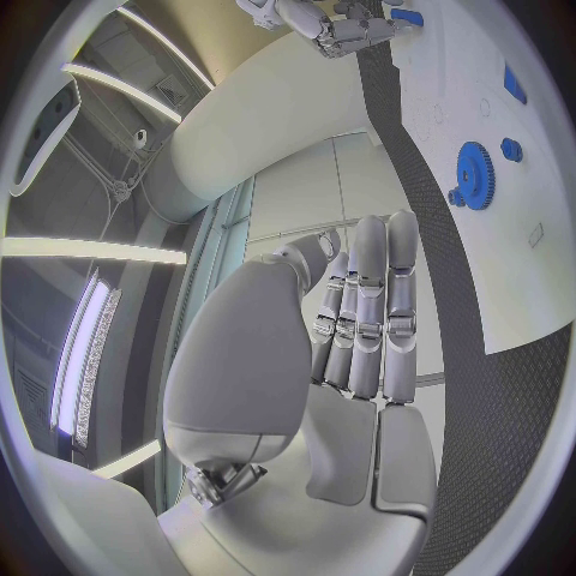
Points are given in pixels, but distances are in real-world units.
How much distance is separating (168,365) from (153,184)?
4.696 feet

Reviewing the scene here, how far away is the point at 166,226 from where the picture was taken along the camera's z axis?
1528 mm

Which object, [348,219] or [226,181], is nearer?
[348,219]

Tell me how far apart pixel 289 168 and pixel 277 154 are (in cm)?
29.8

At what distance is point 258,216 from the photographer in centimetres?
140.5

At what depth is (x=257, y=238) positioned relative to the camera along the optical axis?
1.309 meters

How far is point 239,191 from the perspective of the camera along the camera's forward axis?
225.5 centimetres

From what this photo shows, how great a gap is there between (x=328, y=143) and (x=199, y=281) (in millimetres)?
1824

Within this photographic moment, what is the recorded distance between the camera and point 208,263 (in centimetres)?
177.6

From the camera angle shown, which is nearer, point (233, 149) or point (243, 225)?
point (233, 149)

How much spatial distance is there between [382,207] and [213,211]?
2.038m

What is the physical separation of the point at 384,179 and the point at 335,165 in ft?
1.510

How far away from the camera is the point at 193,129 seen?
3.010 ft

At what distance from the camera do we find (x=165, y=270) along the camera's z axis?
4.504ft

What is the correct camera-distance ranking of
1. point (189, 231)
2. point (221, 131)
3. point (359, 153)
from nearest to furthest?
1. point (221, 131)
2. point (359, 153)
3. point (189, 231)

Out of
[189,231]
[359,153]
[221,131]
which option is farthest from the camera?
[189,231]

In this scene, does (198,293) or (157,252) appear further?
(198,293)

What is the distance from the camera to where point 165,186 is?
3.987ft

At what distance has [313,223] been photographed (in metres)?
1.163

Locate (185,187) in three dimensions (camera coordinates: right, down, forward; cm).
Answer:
(-103.7, -80.1, 129.3)

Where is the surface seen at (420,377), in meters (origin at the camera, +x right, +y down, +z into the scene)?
(0.654, 0.356, 0.625)

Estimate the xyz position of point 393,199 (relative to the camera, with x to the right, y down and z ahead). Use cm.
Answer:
(75.7, -53.4, 100.6)

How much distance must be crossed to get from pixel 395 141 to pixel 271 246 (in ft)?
3.309
